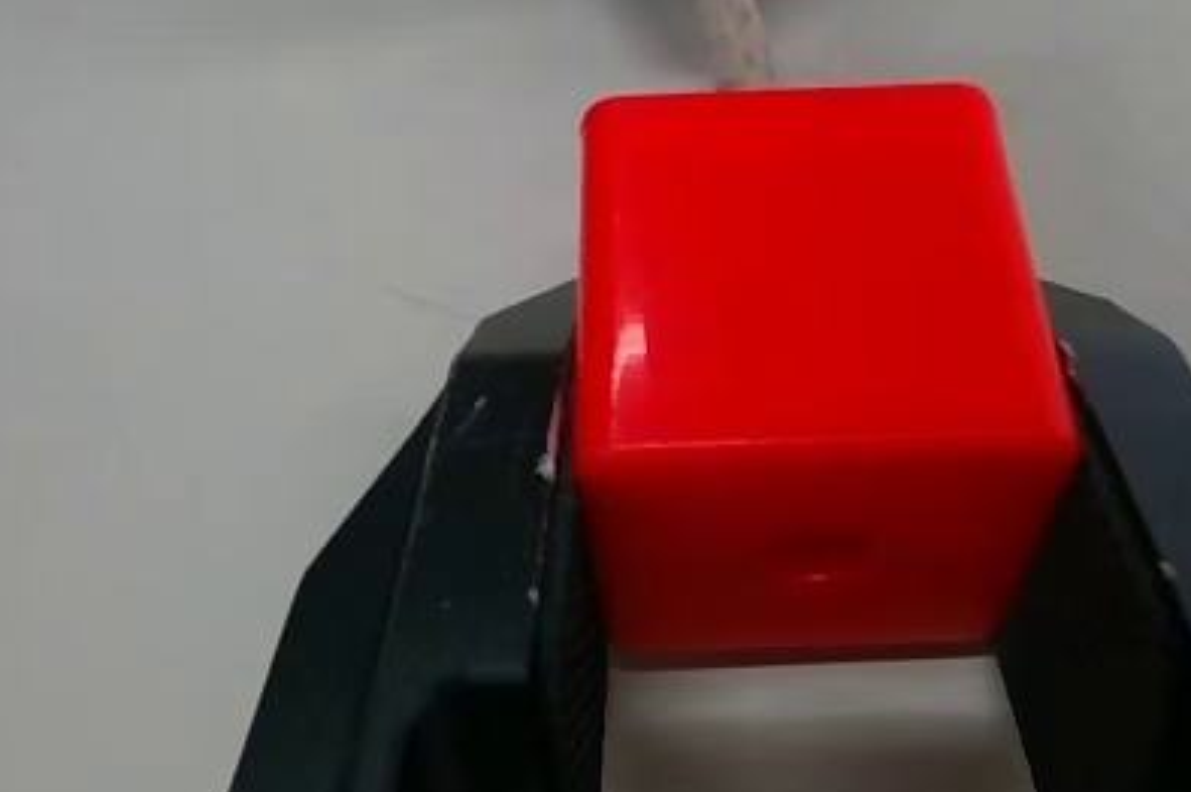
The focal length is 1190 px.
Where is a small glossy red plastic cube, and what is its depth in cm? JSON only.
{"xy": [826, 436], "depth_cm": 6.4}
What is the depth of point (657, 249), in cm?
7.2
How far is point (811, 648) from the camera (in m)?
0.081
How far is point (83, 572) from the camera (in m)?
0.090
